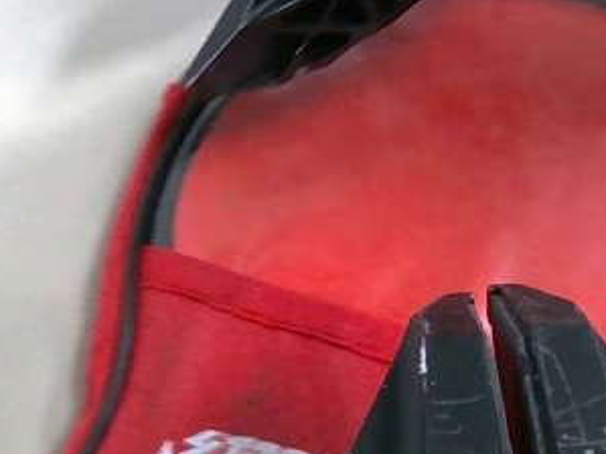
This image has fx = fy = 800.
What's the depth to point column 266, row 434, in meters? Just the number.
0.142

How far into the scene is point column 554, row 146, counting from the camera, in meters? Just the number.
0.188

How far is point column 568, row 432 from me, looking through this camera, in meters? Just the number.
0.065

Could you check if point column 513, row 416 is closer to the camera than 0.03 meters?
No

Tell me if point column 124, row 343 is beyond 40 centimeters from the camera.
No

